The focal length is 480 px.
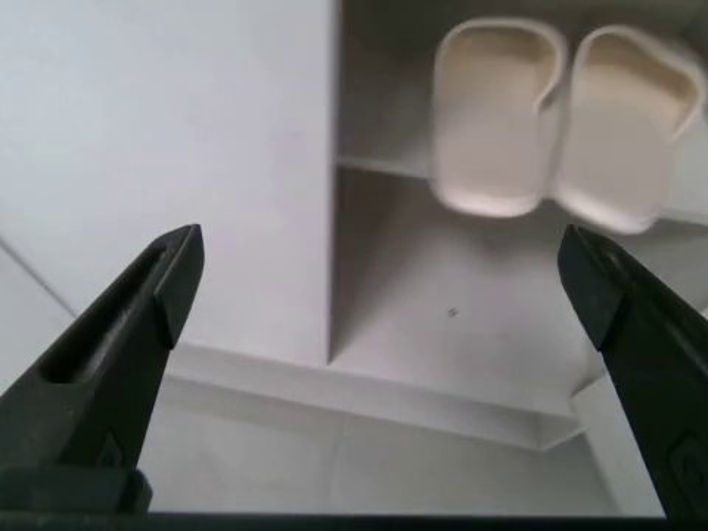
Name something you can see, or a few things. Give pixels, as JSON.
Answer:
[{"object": "pale slippers", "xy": [499, 117]}]

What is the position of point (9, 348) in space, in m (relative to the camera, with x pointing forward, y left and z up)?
(0.584, 0.422, -0.102)

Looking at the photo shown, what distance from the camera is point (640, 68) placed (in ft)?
1.10

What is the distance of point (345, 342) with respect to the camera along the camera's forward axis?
489 millimetres

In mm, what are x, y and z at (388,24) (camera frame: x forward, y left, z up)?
(379, -27, 191)

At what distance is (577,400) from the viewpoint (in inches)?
18.10

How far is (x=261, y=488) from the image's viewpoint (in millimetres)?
496

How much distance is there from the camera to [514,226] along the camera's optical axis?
0.55 m

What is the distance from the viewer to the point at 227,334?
0.48 m

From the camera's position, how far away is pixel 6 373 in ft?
1.86

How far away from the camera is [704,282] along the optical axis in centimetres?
33.7
